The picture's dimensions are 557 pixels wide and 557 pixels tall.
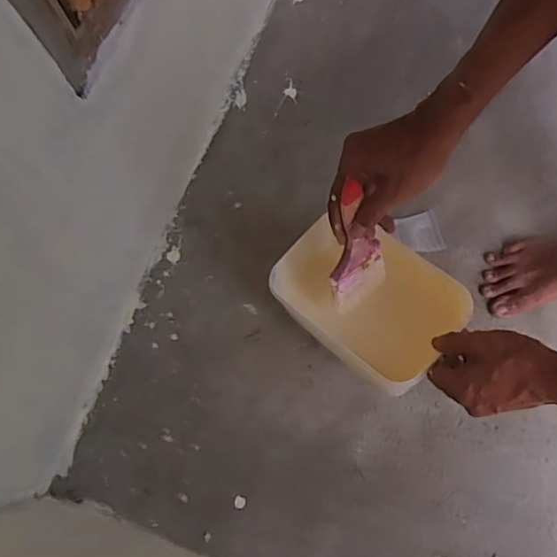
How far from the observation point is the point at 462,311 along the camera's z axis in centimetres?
60.2

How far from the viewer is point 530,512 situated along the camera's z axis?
0.64 m

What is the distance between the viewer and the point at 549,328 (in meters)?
0.69

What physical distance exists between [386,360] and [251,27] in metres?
0.51

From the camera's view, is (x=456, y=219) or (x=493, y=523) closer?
(x=493, y=523)

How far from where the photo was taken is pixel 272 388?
67.6 cm

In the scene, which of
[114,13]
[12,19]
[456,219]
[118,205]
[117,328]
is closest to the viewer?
[12,19]

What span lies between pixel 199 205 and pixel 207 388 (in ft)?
0.79

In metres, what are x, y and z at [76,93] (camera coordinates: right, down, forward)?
(-0.170, -0.156, 0.447)

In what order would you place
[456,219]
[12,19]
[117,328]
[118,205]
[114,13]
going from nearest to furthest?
[12,19], [114,13], [118,205], [117,328], [456,219]

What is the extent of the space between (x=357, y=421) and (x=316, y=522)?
13.0 centimetres

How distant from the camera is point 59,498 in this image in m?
0.62

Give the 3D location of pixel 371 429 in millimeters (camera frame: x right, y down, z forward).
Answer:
(117, 189, 662)

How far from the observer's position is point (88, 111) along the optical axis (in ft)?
1.52

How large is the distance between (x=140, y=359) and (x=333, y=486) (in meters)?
0.29

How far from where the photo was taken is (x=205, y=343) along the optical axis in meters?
0.68

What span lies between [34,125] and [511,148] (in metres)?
0.61

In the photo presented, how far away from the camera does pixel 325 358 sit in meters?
0.68

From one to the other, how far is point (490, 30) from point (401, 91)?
1.312 feet

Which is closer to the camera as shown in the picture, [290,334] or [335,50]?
[290,334]

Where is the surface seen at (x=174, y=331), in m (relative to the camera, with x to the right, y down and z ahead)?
(-0.132, 0.068, 0.681)

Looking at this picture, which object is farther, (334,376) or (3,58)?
(334,376)

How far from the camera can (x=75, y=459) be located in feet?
2.09
